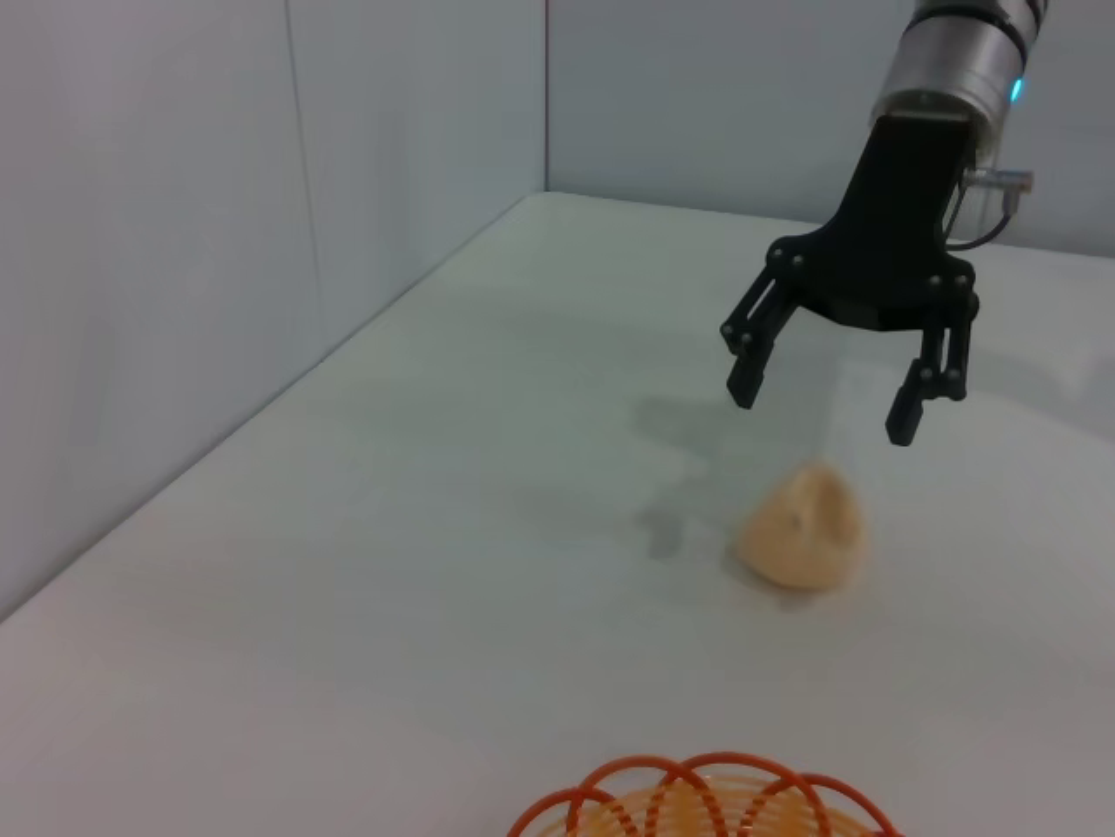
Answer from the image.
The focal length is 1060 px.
So how far away from us is the pastry in this picture? Tell me briefly.
The pastry has a depth from the camera of 47.9cm.

Not the length, the width: how wide is the pastry? Tell me briefly.
For the pastry, the width is 5.1cm.

